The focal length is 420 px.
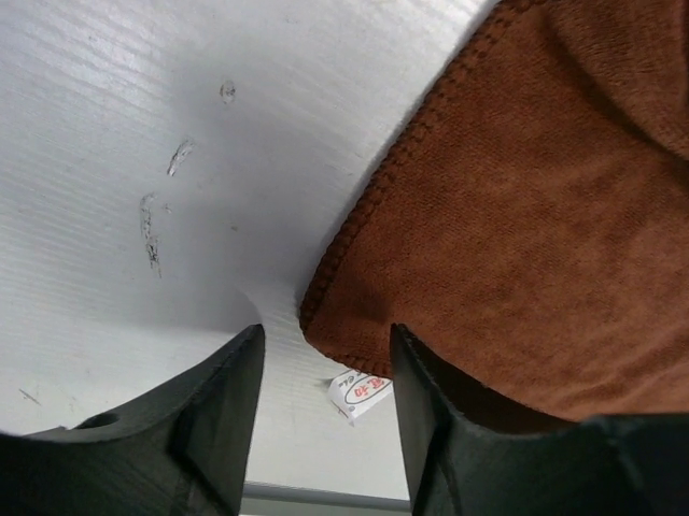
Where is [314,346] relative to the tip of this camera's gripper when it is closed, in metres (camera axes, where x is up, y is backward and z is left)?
(-0.008, -0.010, 0.006)

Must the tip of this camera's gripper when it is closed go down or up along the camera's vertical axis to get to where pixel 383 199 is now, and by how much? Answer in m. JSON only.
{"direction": "up", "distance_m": 0.044}

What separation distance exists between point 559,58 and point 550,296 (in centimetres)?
9.0

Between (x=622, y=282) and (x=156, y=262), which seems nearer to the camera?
(x=156, y=262)

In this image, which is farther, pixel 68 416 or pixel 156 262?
pixel 68 416

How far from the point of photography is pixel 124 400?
0.533ft

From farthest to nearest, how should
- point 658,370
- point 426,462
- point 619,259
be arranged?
point 658,370 > point 619,259 > point 426,462

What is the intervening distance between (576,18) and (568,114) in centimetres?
2.7

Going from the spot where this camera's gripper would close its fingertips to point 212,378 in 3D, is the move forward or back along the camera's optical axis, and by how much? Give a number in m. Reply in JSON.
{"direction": "back", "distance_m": 0.054}

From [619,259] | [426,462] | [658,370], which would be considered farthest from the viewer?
[658,370]

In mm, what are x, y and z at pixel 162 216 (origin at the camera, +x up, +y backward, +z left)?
(13, -122, 56)

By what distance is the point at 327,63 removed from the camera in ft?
0.350

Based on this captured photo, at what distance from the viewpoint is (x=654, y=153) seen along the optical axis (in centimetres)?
13.5

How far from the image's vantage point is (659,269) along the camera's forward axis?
0.551 ft

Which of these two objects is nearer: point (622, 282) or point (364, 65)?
point (364, 65)

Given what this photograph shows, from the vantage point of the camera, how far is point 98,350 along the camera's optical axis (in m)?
0.147

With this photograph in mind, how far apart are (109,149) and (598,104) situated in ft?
0.454

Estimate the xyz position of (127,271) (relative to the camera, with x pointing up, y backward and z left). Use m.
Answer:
(-0.003, -0.131, 0.070)

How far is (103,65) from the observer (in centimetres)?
9.8

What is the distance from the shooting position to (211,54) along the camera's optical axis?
101 millimetres

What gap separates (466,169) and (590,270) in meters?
0.074

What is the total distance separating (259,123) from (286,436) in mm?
144

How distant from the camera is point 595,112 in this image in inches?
4.88

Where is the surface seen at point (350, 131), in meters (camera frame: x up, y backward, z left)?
(0.036, -0.118, 0.000)

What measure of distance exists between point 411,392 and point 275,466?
13.4 centimetres

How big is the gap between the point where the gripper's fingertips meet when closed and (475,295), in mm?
58

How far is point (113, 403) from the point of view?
162 mm
